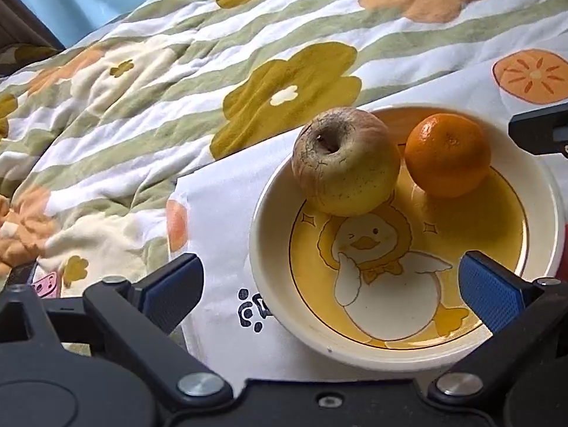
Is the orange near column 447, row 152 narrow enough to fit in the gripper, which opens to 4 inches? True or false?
true
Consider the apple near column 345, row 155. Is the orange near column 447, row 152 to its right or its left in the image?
right
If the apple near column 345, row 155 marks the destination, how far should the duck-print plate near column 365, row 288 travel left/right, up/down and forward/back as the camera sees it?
left 0.5 inches / up 3.3 inches / back 0.1 inches
